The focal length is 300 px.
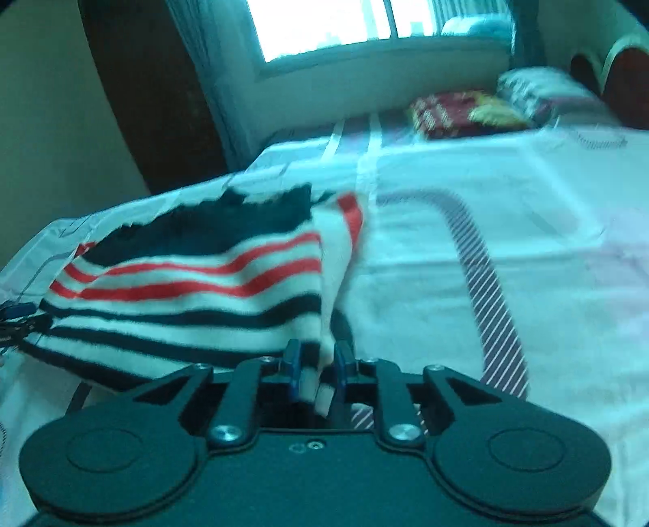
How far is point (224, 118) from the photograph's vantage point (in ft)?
5.385

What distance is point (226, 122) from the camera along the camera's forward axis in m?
1.652

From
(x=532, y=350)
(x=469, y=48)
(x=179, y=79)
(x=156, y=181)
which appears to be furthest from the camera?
(x=156, y=181)

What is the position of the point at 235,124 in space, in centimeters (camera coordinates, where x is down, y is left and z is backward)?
(-96.6, 53.4, -168.2)

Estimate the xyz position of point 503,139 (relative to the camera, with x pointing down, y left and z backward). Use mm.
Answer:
(-217, -285, -374)

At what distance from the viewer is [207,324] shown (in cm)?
22.1

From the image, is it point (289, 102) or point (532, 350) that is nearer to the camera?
point (532, 350)

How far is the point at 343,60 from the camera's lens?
1.461m

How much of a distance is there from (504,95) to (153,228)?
168.0 cm

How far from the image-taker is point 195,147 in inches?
76.72

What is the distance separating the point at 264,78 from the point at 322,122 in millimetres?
480

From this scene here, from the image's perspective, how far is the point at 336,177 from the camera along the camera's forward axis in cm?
38.7

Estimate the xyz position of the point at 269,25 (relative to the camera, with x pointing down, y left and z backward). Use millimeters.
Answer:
(-1609, 324, -1412)

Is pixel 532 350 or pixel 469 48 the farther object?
pixel 469 48

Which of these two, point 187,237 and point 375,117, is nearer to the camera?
point 187,237

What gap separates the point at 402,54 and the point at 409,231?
173.4 cm

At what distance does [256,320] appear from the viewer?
214 mm

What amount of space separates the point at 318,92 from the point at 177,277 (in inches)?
69.52

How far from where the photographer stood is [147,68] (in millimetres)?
1523

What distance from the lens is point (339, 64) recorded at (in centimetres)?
148.1

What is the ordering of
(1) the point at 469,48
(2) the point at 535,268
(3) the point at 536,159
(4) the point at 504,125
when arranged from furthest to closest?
(1) the point at 469,48 > (4) the point at 504,125 > (3) the point at 536,159 > (2) the point at 535,268

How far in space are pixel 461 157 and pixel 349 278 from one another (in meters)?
0.260

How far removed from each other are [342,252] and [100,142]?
2532 millimetres
